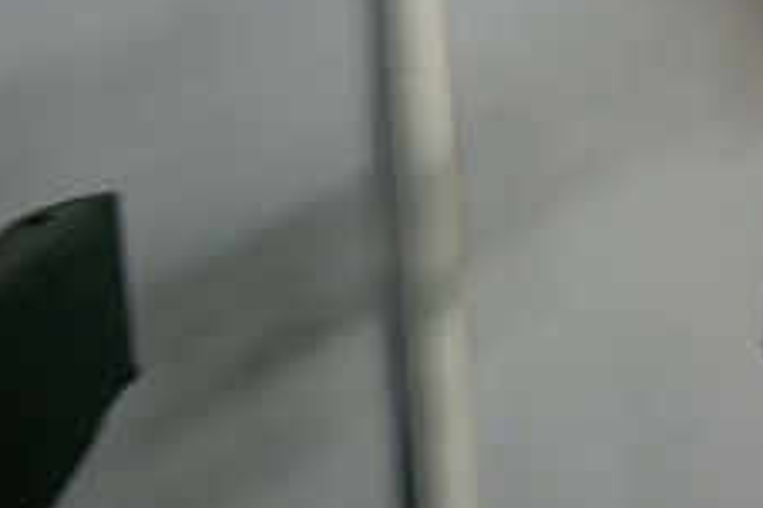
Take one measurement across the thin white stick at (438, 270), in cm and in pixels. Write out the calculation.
Real span ~ 1.3 cm
Opposite edges: (400, 273), (463, 269)
Apparent span = sqrt((463 - 400)**2 + (273 - 269)**2) = 63 px
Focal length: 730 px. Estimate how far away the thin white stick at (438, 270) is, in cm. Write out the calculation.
Depth = focal length * real span / apparent span = 730 * 1.3 / 63 = 15.1 cm
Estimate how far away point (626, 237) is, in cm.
16.9
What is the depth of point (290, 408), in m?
0.149
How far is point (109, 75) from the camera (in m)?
0.146
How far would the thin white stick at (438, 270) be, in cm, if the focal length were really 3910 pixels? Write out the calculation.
Depth = focal length * real span / apparent span = 3910 * 1.3 / 63 = 80.7 cm
